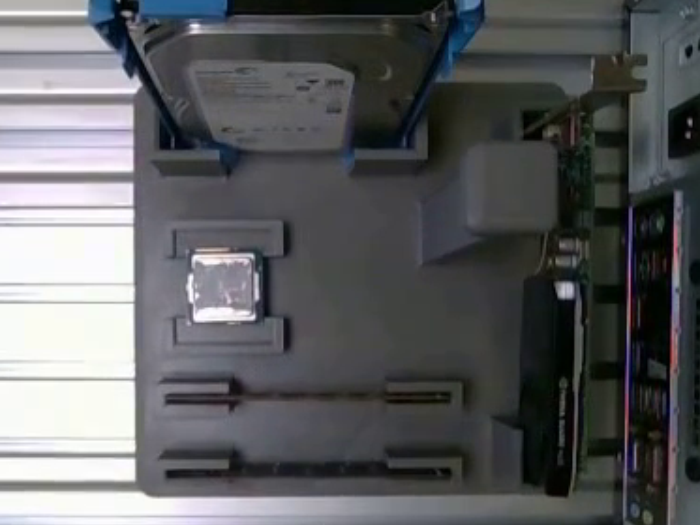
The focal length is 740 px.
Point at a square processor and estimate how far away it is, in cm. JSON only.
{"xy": [224, 287], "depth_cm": 35.6}
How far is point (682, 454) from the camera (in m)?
0.314
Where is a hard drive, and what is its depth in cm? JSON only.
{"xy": [286, 75], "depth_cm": 25.9}
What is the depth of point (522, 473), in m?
0.338
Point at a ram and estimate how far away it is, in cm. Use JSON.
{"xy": [314, 469], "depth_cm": 36.5}
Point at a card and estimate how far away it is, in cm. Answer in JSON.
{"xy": [552, 396], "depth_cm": 30.0}
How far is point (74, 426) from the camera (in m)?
0.375
